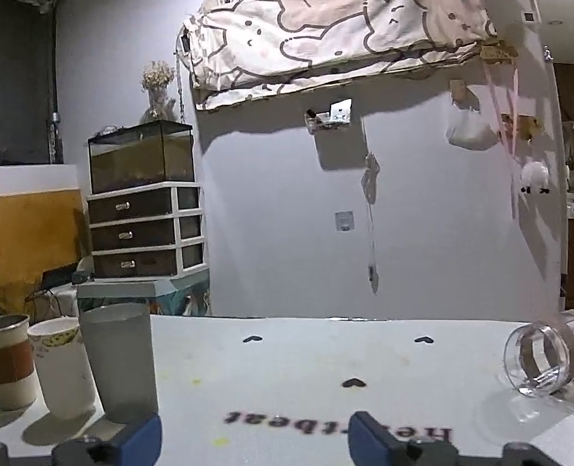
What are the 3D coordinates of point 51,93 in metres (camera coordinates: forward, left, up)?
(1.565, 0.942, 0.616)

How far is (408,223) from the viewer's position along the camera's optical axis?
123.7 centimetres

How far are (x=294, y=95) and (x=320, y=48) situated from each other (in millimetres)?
170

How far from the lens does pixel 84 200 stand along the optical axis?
160.1cm

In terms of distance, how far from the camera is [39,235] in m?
1.376

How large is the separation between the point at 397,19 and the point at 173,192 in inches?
32.80

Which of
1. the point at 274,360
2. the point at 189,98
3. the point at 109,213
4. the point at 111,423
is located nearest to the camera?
the point at 111,423

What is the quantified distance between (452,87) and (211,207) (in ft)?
2.763

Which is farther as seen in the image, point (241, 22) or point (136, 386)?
point (241, 22)

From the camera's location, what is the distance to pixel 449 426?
344mm

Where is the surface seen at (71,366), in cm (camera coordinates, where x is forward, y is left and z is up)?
(39.2, 21.8, -12.9)

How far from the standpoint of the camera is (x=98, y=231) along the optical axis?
130.8cm

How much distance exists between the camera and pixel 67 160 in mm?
1596

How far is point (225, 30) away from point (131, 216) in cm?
67.5

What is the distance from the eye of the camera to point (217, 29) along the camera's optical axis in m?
1.329

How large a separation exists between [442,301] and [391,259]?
7.62 inches

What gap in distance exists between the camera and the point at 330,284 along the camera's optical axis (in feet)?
4.360

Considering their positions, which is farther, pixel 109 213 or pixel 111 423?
pixel 109 213

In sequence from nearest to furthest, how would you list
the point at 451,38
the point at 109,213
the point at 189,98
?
1. the point at 451,38
2. the point at 109,213
3. the point at 189,98

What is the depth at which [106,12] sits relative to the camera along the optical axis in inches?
58.98

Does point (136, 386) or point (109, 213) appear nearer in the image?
point (136, 386)

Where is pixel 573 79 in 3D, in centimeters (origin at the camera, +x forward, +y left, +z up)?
(268.2, -216.0, 126.9)

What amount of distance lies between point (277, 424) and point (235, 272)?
1.060 m
